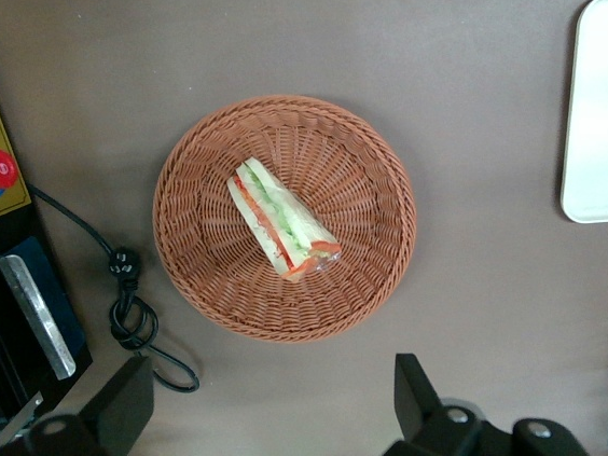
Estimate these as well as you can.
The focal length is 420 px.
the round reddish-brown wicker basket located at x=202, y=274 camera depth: 51 centimeters
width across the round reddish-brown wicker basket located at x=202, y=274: 30 centimeters
